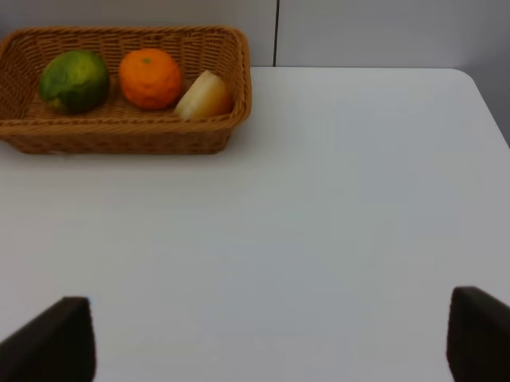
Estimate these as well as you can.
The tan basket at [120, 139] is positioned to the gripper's left.
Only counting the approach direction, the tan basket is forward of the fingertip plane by 39.2 cm.
